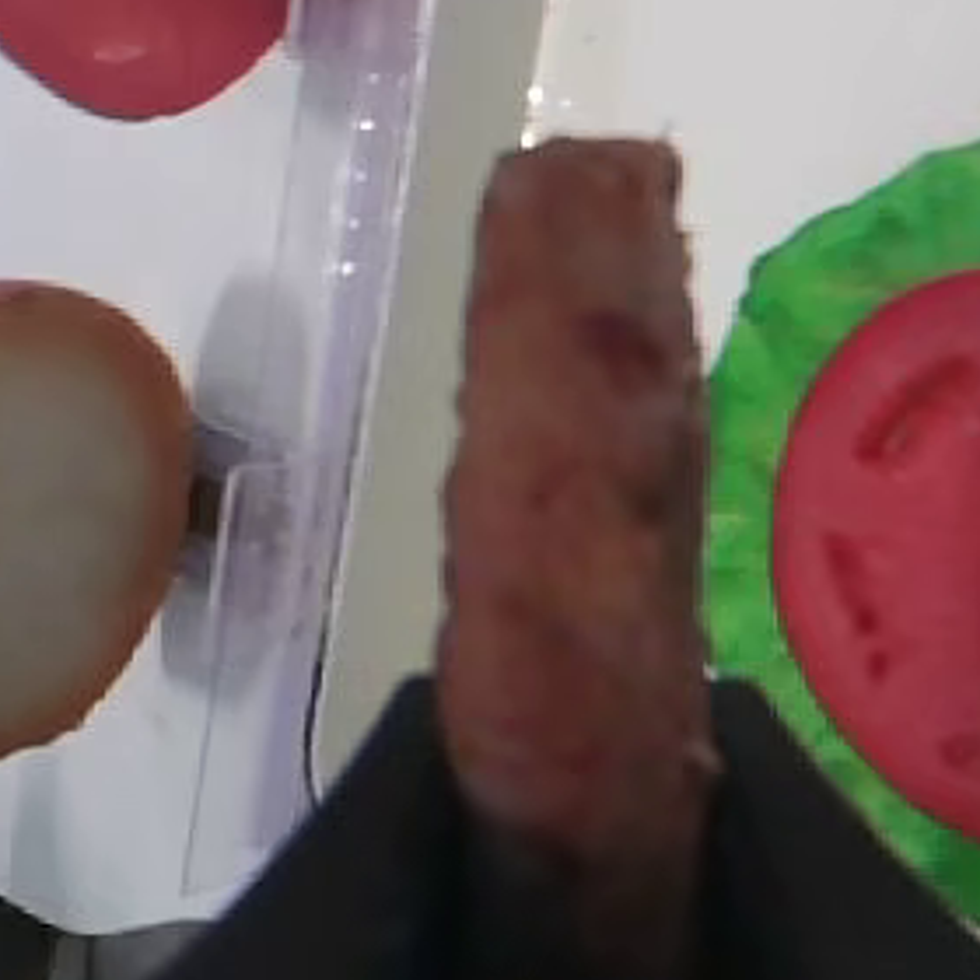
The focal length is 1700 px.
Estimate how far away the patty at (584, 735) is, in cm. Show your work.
Real size ≈ 1.6 cm
Endpoints: (447, 741), (709, 731)
Size in the image = √((709 − 447)² + (741 − 731)²) = 262 px
Distance from the camera = focal length × real size / size in the image = 1700 × 1.6 / 262 = 10.4 cm
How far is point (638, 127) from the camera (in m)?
0.302
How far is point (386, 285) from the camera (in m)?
0.305
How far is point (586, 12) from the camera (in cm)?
30.6
